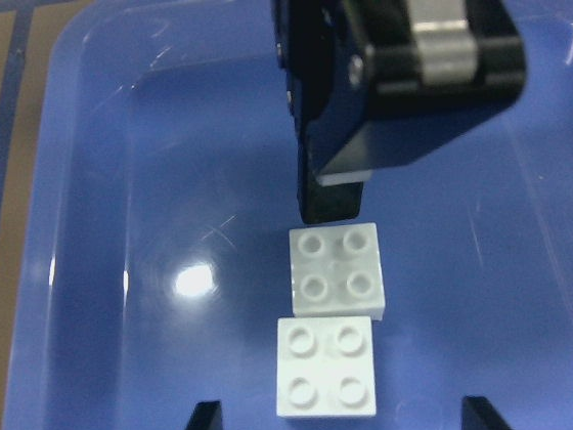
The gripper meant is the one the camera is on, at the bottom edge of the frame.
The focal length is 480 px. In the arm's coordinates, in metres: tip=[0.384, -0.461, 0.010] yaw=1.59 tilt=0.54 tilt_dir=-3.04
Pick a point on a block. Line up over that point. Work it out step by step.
Block: at (326, 379)
Spot straight below the gripper: (339, 417)
Error right in the picture ≈ -0.004 m
Error up in the picture ≈ 0.011 m
Picture right, in the arm's axes = (cos(yaw), sin(yaw)) = (cos(1.59), sin(1.59)) = (-0.019, 1.000)
Picture up, in the arm's axes = (-sin(yaw), cos(yaw)) = (-1.000, -0.019)
Move = error right * picture right + error up * picture up = -0.004 * (-0.019, 1.000) + 0.011 * (-1.000, -0.019) = (-0.011, -0.004) m
Target = tip + move = (0.384, -0.461) + (-0.011, -0.004) = (0.373, -0.465) m
Distance to move = sqrt((-0.011)^2 + (-0.004)^2) = 0.012 m
Lined up before the move (within 0.02 m)? 0.012 < 0.02, so yes
